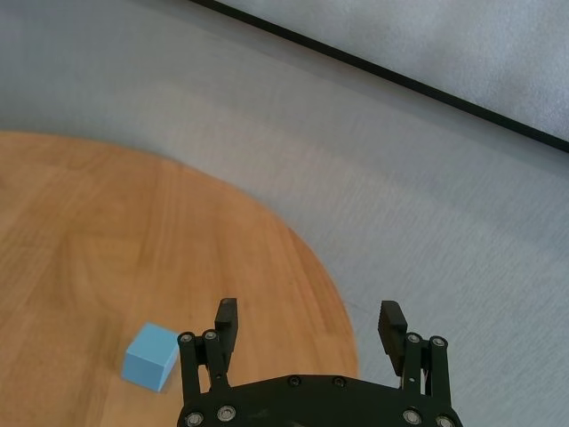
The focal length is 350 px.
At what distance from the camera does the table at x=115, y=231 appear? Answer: about 15.3 in
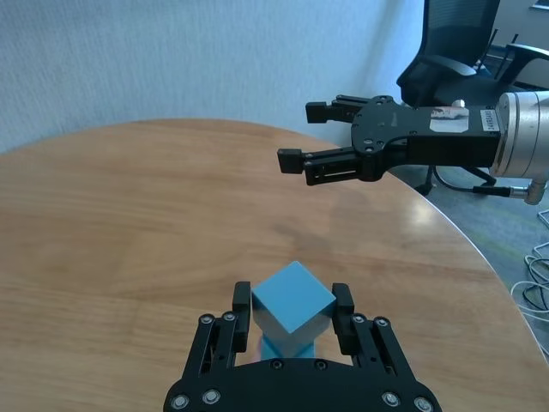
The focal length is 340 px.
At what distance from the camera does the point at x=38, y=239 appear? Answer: about 12.0 in
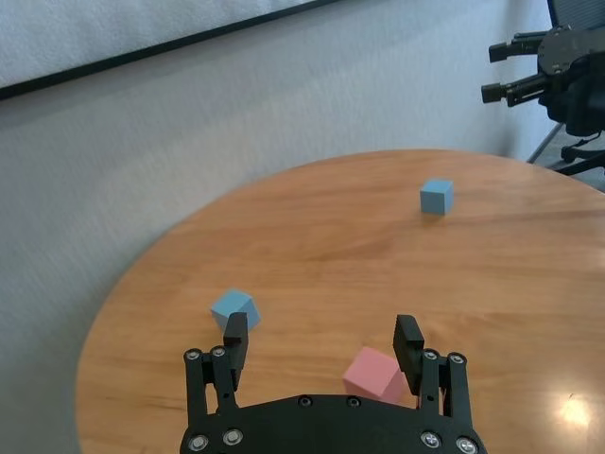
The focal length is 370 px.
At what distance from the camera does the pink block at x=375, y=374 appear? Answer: about 9.9 in
